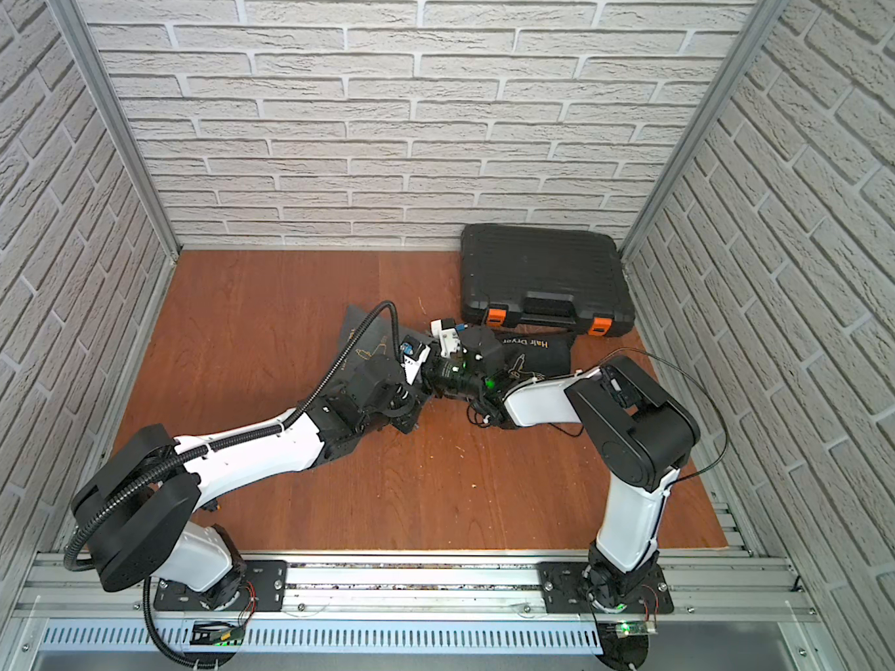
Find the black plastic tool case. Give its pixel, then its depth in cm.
(581, 269), 112.5 cm
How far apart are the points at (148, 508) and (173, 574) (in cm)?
18.3
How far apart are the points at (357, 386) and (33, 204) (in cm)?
59.4
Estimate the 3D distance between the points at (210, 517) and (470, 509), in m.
0.45
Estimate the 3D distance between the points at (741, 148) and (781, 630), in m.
0.81
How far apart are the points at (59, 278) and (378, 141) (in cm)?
66.6
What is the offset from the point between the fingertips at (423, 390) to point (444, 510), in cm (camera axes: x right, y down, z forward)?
3.6, 21.0, -0.5
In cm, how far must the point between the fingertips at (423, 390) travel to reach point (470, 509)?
22.3
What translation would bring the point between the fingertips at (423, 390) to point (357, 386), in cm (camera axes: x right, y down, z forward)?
-10.8, -4.5, -20.1
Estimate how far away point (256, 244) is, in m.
1.27
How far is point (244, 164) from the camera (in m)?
1.08
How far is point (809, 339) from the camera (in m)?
0.74
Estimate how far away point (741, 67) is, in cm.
87.0
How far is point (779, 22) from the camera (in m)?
0.81
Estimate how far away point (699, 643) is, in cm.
71.9
